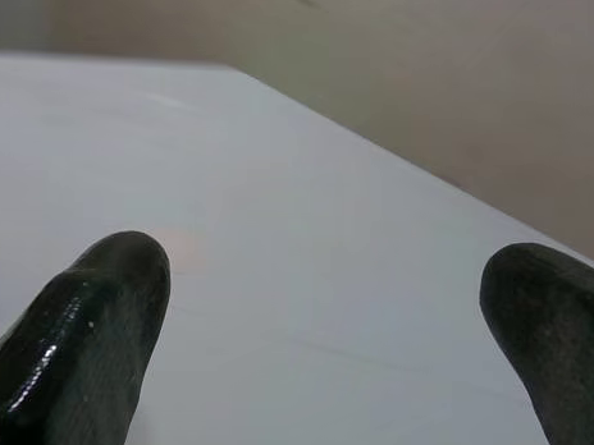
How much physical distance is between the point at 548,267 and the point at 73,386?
0.238 feet

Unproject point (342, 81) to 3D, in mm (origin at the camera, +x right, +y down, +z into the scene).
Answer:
(86, -265, 973)

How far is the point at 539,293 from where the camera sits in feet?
0.276

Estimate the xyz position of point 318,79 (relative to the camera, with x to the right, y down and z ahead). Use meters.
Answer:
(0.042, -0.277, 1.008)

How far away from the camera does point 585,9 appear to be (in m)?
0.807

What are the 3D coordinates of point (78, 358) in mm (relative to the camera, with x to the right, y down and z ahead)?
(-26, 16, 63)

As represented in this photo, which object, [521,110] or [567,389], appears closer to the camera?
[567,389]

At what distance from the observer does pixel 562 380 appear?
3.11 inches

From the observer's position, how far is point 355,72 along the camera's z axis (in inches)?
37.43

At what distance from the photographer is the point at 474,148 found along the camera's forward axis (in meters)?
0.864

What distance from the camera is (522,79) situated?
0.826 metres

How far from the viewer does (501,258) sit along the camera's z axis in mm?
96

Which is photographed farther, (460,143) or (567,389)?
(460,143)

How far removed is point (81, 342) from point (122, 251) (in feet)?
0.085

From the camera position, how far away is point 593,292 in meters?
0.075

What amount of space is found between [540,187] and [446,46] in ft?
0.910

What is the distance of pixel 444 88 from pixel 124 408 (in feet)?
2.853

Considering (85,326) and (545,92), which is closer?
(85,326)

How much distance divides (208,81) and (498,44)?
18.21 inches

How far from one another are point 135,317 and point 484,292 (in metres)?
0.065

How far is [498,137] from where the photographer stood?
0.848 metres
